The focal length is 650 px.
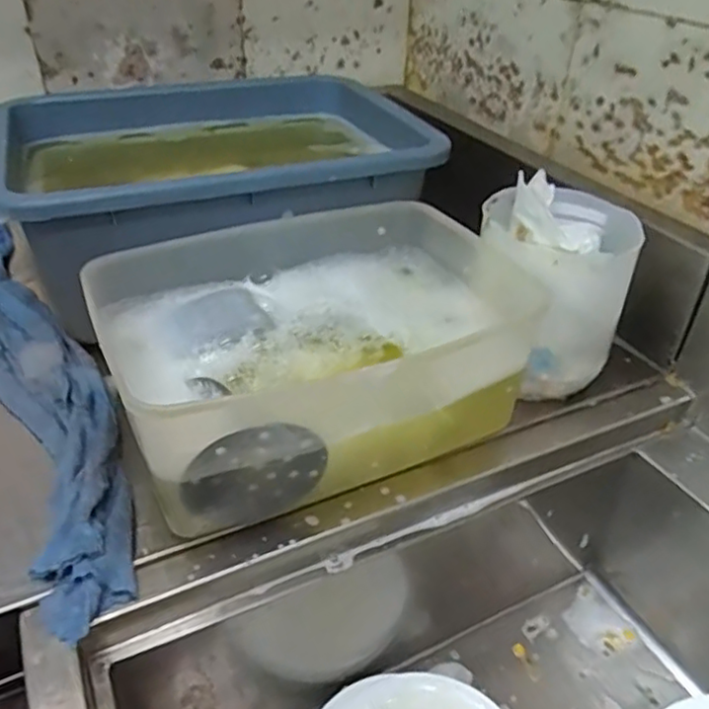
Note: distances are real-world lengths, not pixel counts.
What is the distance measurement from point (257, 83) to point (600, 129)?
0.511 metres

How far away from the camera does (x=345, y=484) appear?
0.567m

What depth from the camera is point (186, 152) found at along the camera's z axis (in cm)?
94.3

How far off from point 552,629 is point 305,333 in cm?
43.7

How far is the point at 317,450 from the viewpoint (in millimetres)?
510

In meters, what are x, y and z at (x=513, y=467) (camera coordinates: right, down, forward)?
(0.152, 0.108, 0.624)

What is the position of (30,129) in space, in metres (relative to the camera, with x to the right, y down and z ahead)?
(-0.424, -0.294, 0.855)

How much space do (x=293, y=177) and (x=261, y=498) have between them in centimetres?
34.0

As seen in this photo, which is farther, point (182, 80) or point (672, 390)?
point (182, 80)

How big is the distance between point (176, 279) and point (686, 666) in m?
0.684

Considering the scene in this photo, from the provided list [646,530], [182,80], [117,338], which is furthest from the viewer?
[182,80]

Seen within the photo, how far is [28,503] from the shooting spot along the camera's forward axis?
560mm

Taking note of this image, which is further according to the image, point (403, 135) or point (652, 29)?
point (403, 135)

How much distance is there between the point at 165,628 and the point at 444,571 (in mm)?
319

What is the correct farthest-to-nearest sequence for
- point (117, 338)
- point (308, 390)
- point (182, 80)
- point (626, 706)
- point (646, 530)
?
point (182, 80), point (646, 530), point (626, 706), point (117, 338), point (308, 390)

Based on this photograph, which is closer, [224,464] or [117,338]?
[224,464]

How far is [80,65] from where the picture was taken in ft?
3.174

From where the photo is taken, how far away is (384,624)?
0.677 metres

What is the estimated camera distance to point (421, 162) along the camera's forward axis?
730 mm

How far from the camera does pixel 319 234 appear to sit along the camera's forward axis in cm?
69.8

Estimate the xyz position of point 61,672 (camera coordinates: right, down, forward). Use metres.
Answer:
(-0.201, 0.219, 0.449)

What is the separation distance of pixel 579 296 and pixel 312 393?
288 mm

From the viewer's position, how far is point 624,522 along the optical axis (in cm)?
77.6
